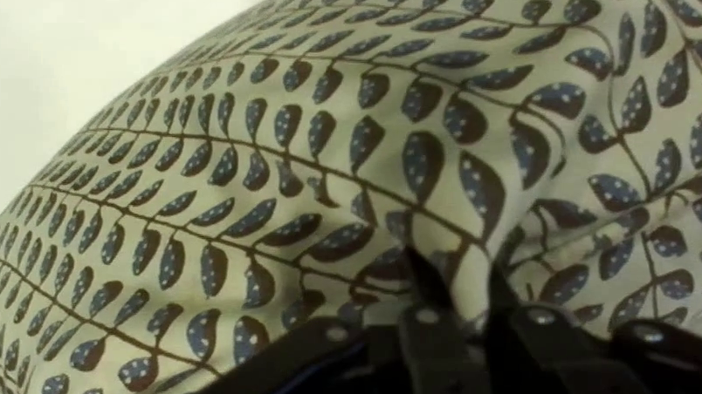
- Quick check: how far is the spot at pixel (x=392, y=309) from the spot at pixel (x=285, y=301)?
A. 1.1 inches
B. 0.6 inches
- A. 1.1 inches
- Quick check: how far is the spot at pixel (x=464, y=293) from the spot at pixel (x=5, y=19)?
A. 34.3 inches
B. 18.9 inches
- B. 18.9 inches
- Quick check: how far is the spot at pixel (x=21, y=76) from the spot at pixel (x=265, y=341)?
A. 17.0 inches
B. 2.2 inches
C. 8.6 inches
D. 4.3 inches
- A. 17.0 inches
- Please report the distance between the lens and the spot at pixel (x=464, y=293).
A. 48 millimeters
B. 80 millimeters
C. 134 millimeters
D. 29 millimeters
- C. 134 millimeters
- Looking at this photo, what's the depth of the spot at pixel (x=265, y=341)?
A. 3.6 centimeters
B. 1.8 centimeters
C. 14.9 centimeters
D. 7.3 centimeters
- C. 14.9 centimeters
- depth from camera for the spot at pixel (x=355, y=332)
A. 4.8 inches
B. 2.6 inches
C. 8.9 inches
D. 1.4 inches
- A. 4.8 inches
